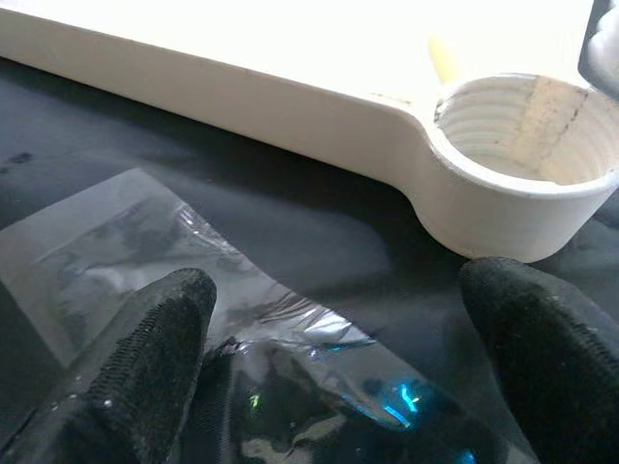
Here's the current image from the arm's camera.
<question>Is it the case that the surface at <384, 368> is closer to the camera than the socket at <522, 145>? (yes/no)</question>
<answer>yes</answer>
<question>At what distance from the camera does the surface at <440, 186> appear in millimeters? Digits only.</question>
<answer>105</answer>
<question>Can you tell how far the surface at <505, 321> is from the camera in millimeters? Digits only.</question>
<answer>80</answer>
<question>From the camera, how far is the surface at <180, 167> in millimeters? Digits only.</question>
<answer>161</answer>
